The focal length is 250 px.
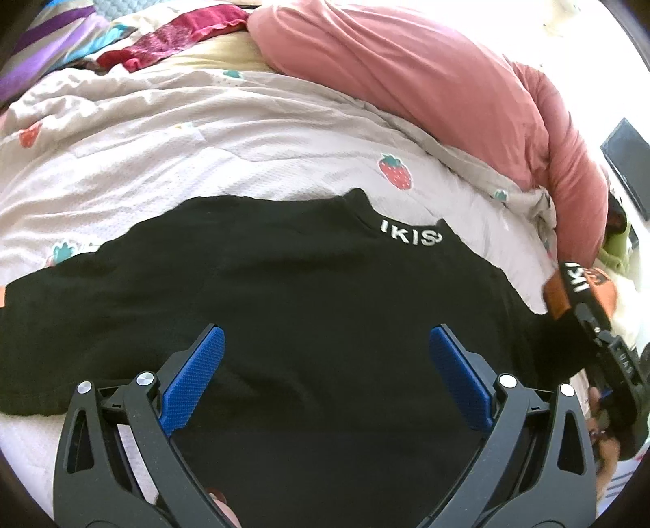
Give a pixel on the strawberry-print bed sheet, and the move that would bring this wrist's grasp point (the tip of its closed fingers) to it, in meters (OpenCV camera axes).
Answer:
(202, 154), offset (-0.136, -0.152, 0.108)

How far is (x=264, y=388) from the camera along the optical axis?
14.7 centimetres

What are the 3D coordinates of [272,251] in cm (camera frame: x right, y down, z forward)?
(-4.2, -0.7, 19.8)

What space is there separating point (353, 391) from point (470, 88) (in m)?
0.486

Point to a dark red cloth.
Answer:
(170,36)

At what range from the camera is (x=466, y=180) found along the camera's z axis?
414 millimetres

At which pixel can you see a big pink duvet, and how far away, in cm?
(427,81), 32.2 cm

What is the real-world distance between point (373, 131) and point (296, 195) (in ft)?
0.714

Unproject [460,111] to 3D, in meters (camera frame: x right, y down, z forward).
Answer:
(0.244, -0.265, 0.343)

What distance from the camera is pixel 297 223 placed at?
0.223 metres

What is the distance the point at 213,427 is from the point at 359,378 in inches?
4.40

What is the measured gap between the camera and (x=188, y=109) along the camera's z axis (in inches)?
9.54

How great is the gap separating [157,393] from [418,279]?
0.241 metres

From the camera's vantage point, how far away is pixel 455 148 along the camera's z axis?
0.399 m

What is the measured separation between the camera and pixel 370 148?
35.1 cm

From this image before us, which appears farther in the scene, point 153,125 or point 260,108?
point 260,108

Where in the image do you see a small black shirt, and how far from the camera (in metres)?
(305, 293), 0.195 metres

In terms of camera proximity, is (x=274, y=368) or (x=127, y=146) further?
(x=127, y=146)

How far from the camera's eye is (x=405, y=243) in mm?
264

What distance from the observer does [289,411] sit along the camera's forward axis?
0.144m

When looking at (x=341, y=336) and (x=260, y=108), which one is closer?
(x=341, y=336)
